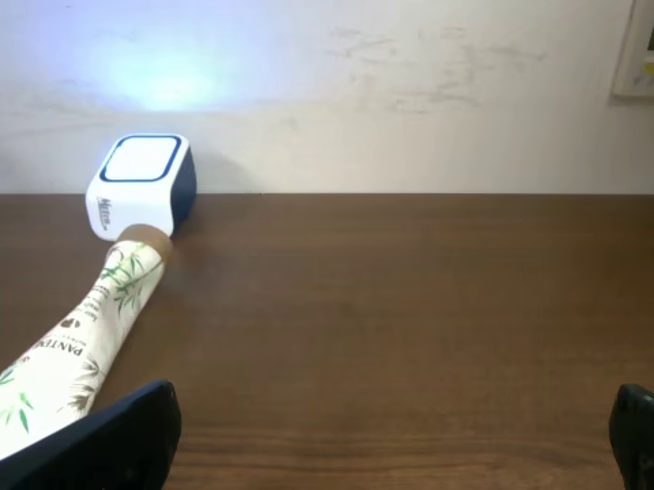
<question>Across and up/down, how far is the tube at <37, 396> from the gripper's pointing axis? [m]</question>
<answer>Left: 0.22 meters, down: 0.13 meters.</answer>
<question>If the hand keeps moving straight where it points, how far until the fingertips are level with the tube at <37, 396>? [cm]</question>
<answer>Approx. 13 centimeters.</answer>
